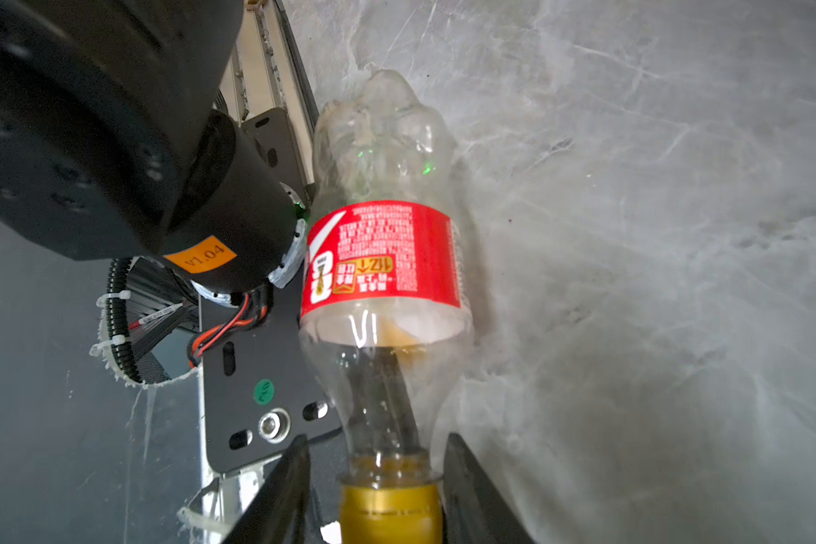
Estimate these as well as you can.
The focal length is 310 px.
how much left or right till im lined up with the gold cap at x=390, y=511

0.5 centimetres to the right.

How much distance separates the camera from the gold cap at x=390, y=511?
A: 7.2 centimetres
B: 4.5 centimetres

A: 7.2 centimetres

